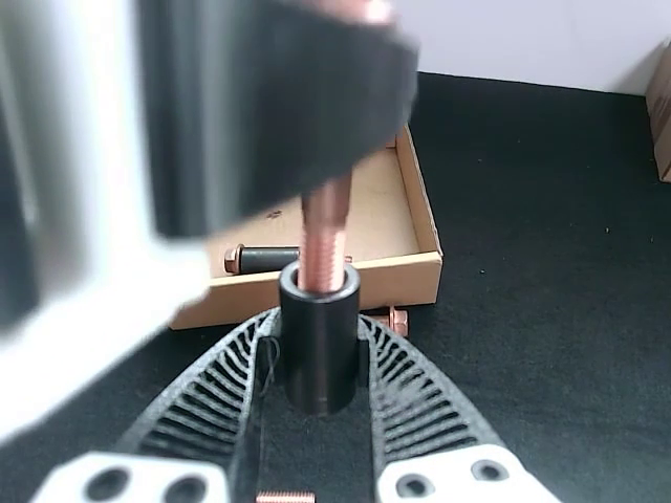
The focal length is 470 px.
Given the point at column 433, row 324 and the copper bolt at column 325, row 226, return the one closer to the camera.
the copper bolt at column 325, row 226

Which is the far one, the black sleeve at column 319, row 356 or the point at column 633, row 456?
the point at column 633, row 456

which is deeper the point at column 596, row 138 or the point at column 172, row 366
the point at column 596, row 138

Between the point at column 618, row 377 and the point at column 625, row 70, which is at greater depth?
the point at column 625, row 70

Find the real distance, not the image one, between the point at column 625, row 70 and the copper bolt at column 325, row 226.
around 15.6 in

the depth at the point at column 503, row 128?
around 14.8 in

